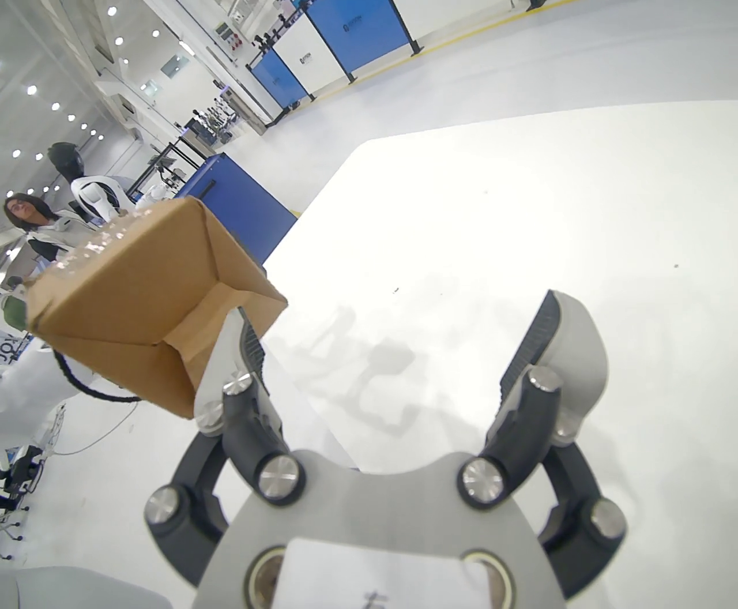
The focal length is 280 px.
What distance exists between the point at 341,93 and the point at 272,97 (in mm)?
1864

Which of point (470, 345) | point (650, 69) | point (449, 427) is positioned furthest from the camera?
point (650, 69)

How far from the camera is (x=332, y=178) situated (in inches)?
31.01

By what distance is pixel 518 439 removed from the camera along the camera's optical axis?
0.204 feet

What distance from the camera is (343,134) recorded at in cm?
302.2

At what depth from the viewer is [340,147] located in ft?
9.351

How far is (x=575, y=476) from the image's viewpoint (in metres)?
0.067

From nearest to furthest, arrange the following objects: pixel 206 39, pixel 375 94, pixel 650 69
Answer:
pixel 650 69, pixel 375 94, pixel 206 39

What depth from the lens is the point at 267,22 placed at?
166.38 inches

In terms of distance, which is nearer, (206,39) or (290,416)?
(290,416)

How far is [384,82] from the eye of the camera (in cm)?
324.0

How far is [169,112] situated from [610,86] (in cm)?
673.0

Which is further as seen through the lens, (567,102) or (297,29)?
(297,29)

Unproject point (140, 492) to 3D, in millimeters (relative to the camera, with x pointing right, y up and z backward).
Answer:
(-1799, -1552, -1904)

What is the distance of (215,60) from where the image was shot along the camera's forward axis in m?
4.374

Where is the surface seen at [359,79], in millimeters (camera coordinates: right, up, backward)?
(-245, 2969, -3866)

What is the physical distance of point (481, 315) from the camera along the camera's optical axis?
0.324 metres

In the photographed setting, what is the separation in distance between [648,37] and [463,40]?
183.0cm

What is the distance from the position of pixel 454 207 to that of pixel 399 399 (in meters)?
0.306

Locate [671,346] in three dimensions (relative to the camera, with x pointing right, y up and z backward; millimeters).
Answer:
(243, -48, -217)

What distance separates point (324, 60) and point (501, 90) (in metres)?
3.399

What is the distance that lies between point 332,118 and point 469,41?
70.10 inches

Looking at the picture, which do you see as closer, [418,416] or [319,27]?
[418,416]
